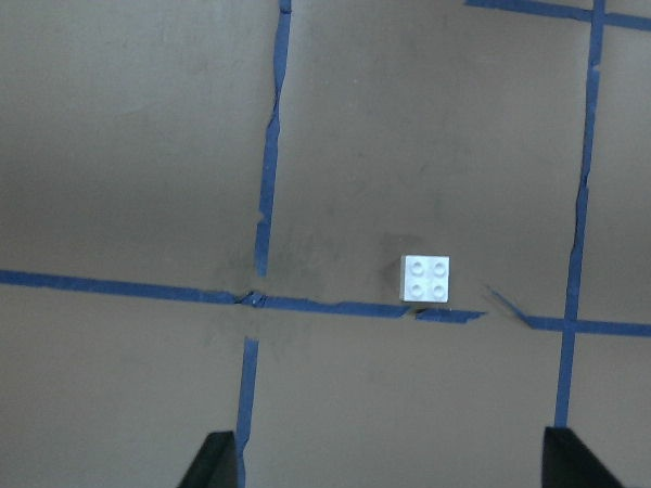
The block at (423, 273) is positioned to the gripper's right.
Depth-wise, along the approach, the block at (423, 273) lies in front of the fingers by 203 millimetres.
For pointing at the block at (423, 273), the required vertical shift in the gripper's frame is up.
